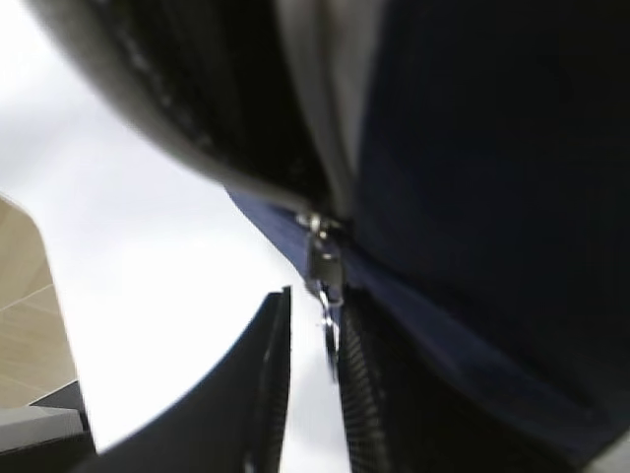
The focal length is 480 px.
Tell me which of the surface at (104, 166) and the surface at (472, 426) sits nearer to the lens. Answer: surface at (472, 426)
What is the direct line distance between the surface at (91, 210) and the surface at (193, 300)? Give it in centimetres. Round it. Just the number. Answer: 7
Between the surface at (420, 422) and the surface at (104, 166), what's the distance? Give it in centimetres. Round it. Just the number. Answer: 21
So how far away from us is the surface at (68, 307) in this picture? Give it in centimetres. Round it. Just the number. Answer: 20
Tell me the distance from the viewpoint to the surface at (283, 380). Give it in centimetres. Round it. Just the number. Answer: 10
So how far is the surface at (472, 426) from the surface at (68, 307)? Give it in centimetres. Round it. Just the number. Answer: 18
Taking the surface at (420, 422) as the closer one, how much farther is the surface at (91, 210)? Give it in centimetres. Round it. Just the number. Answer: 16
